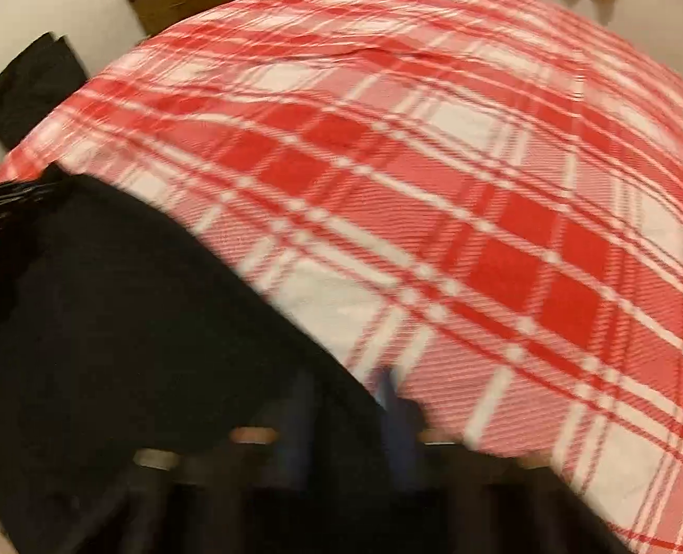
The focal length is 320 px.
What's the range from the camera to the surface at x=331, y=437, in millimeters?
109 millimeters
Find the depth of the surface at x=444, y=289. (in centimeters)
13.8 centimeters
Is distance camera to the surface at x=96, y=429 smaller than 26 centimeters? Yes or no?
yes
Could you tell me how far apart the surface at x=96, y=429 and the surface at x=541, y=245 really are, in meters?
0.240 meters
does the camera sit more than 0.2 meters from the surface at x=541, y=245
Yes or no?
no
